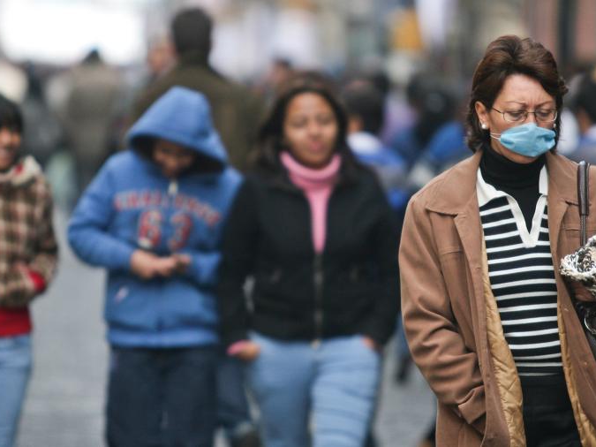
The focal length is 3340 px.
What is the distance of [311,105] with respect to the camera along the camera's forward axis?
13.3 m

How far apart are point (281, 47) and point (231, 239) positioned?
208 feet

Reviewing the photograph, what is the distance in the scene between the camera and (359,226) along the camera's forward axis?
42.6ft

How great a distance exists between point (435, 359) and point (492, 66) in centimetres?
83

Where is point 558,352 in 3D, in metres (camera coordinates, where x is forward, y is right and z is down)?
(9.17, 0.72, 0.35)

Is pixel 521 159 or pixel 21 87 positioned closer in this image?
pixel 521 159

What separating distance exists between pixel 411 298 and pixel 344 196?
3727mm

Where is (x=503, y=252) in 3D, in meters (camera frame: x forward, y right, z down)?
(9.27, 0.57, 0.08)

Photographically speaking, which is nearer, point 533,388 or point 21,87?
point 533,388

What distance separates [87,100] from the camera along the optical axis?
37.7 meters

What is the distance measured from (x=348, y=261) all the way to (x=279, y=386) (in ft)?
1.82

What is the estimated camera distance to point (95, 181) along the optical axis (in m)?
13.5

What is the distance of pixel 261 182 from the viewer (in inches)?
515

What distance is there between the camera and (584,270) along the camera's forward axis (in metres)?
8.81

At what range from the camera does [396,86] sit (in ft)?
170

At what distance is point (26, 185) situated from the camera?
13.3 meters

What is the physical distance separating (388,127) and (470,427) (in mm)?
23537

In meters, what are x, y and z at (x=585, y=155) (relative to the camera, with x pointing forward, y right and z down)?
(15.77, 1.36, -0.32)

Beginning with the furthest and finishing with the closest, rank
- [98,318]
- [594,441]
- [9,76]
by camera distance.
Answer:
1. [9,76]
2. [98,318]
3. [594,441]

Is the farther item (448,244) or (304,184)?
(304,184)

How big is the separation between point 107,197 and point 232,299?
0.69 m

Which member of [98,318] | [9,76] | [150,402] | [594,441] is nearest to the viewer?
[594,441]

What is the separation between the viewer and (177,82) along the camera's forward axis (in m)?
16.8
